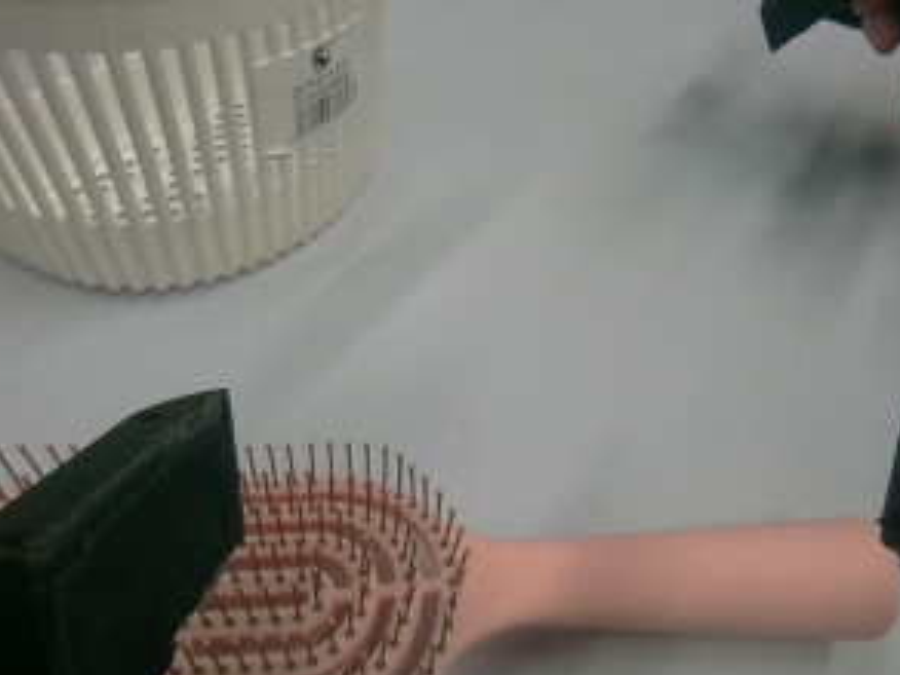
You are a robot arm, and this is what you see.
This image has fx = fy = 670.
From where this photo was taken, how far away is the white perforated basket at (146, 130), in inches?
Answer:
6.9 inches
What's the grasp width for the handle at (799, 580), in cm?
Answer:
2.3 centimetres
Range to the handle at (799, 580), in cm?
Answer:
16.0 centimetres
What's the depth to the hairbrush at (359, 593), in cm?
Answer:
15.4 centimetres
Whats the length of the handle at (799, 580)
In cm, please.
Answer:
10.4 centimetres
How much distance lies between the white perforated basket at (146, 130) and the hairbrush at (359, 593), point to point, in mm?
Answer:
131 millimetres
